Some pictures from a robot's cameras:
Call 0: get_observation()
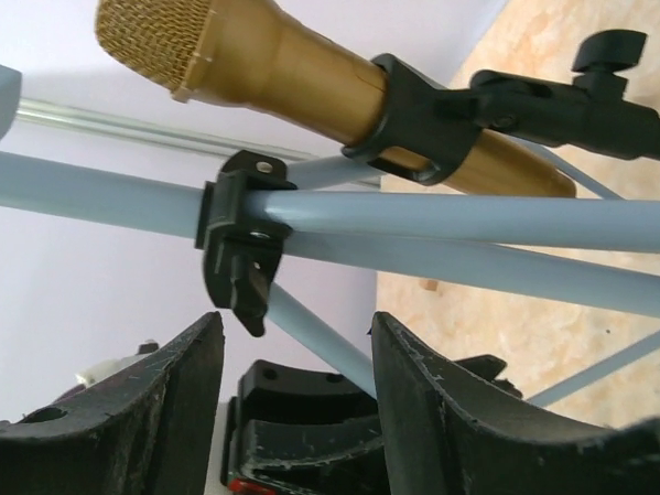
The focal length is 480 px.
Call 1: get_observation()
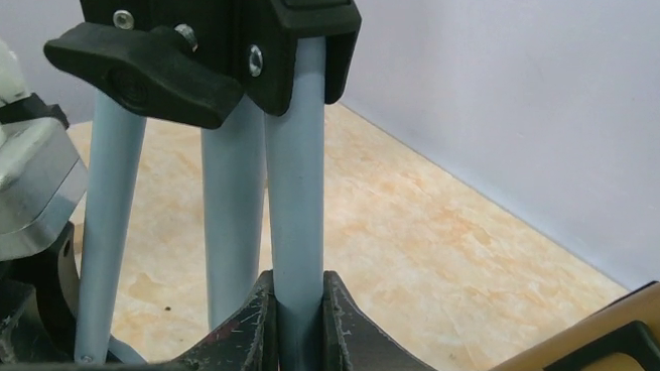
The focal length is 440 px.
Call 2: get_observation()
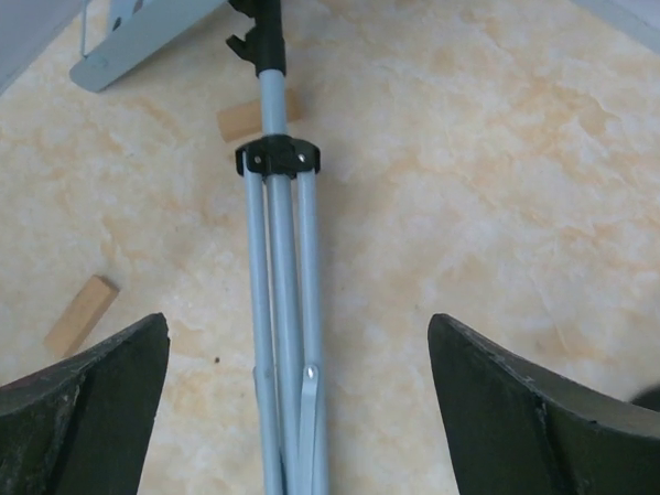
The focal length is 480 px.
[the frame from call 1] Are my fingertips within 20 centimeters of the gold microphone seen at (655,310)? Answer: yep
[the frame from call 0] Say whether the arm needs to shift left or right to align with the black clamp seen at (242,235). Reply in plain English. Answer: Hmm, left.
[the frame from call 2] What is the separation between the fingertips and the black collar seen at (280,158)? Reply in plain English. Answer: roughly 21.3 centimeters
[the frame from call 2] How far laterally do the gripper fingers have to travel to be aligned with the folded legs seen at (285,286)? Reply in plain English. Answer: Roughly 1.4 centimeters left.
